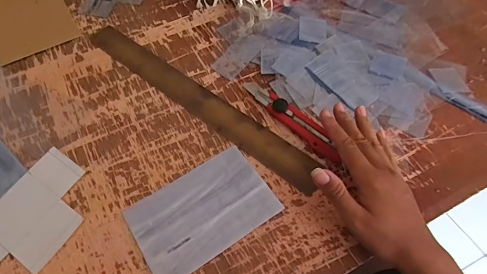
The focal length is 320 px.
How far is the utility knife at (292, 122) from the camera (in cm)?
45.0
